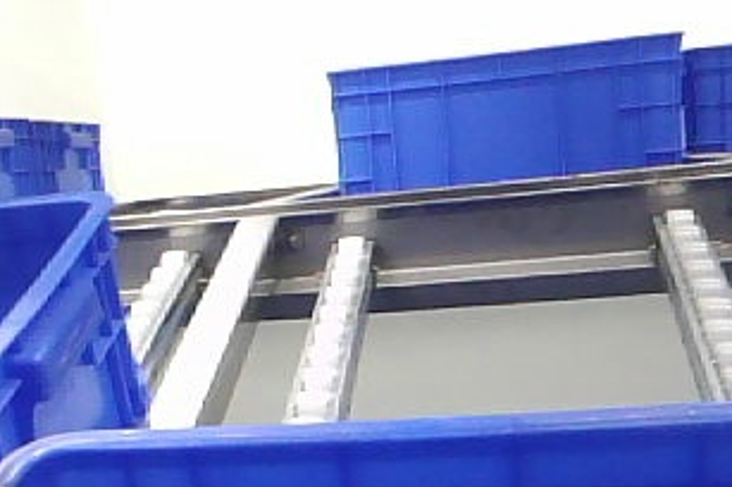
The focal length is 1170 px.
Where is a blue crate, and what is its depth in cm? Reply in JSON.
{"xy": [594, 103], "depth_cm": 147.5}
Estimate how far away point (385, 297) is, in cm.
115.0
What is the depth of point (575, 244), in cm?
113.8
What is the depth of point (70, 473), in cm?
50.4
